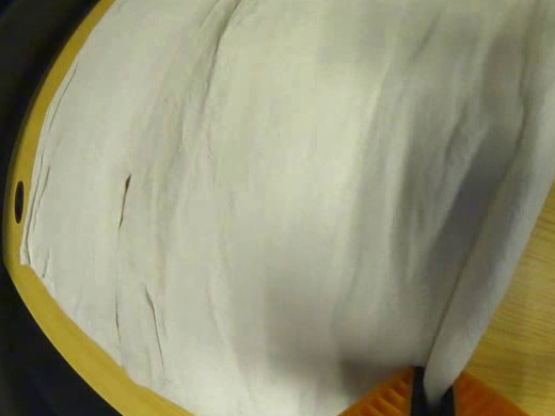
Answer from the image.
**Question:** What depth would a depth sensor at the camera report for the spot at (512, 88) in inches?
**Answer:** 4.1 inches.

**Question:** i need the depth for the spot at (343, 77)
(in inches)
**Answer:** 5.4 inches.

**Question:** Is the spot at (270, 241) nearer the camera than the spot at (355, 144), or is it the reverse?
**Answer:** The spot at (355, 144).

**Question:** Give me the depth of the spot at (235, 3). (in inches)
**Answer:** 6.6 inches.

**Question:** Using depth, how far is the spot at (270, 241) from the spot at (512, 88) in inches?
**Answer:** 5.0 inches.

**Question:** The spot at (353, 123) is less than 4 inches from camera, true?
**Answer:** Nope.

